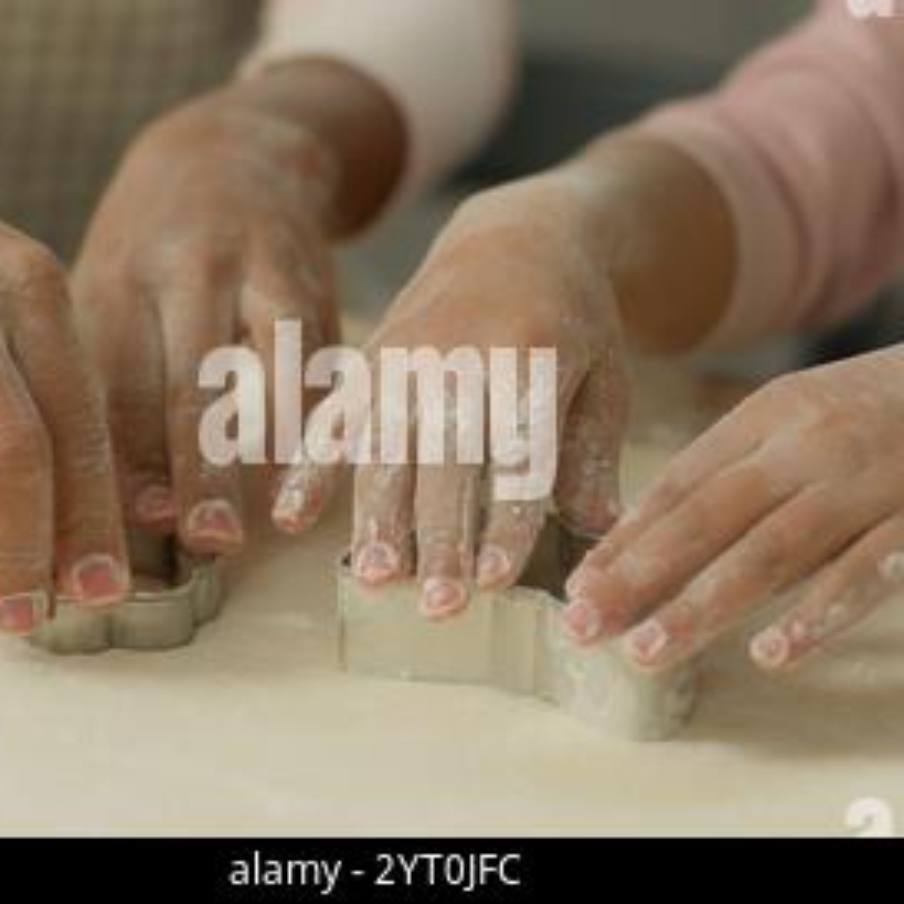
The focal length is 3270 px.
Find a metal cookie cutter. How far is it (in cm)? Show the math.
Position in the image: (514, 647)
Endpoints: (339, 604), (693, 690)
Size in pixels = sqrt((693 - 339)^2 + (690 - 604)^2) = 364 px
Physical size: about 7.5 cm
Depth = focal length * physical size / size in pixels = 3270 * 7.5 / 364 = 67.4 cm
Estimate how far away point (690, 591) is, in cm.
64.6
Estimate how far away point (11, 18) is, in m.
0.939
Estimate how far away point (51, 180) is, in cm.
97.4
